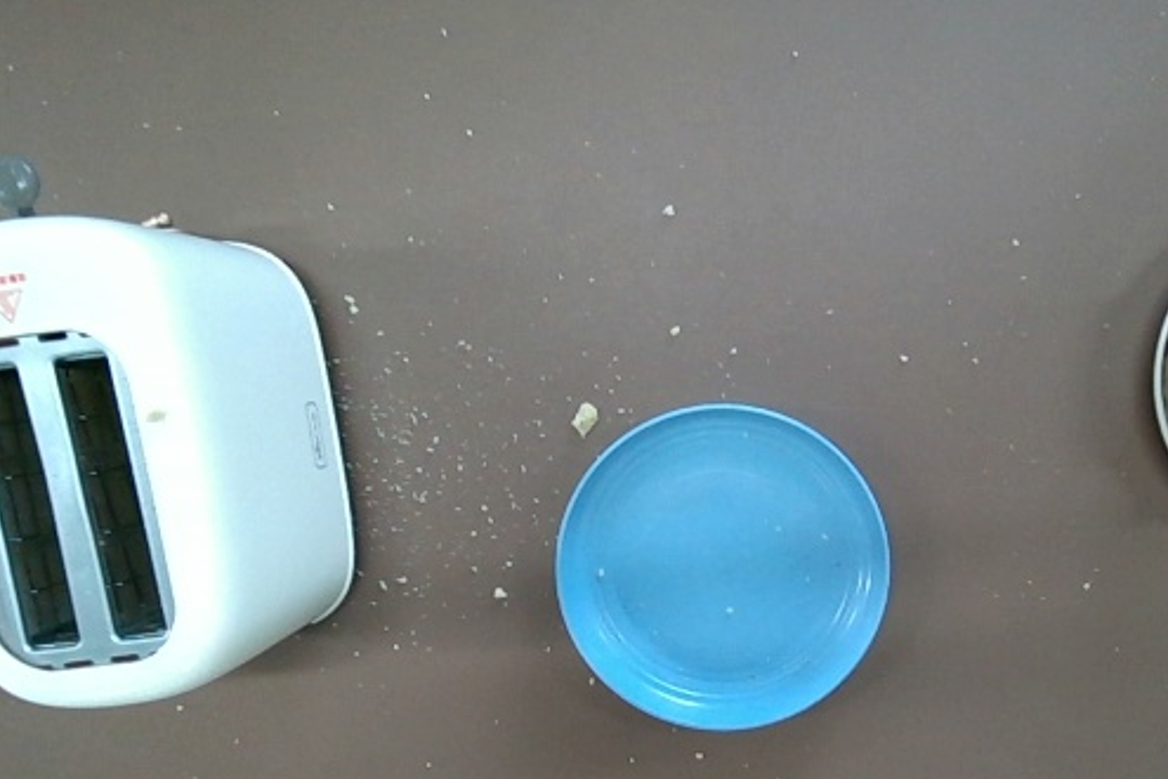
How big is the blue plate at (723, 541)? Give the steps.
Real size ≈ 19.6 cm
Opposite edges: (558, 566), (888, 566)
Size in pixels = 888 - 558 = 330 px
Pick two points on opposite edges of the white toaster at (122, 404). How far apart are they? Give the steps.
Real size ≈ 21.1 cm
Opposite edges: (95, 221), (166, 695)
Size in pixels = √((166 - 95)² + (695 - 221)²) = 479 px
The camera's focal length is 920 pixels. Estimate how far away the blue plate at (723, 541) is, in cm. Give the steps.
Distance = focal length × real size / size in pixels = 920 × 19.6 / 330 = 54.6 cm
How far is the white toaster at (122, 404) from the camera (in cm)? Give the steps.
Distance = focal length × real size / size in pixels = 920 × 21.1 / 479 = 40.5 cm
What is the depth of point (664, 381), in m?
0.55
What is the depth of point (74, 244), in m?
0.38
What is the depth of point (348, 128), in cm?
52.8
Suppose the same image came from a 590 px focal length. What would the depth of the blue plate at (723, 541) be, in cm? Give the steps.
Distance = focal length × real size / size in pixels = 590 × 19.6 / 330 = 35.0 cm
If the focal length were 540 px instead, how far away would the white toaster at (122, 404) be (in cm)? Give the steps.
Distance = focal length × real size / size in pixels = 540 × 21.1 / 479 = 23.8 cm
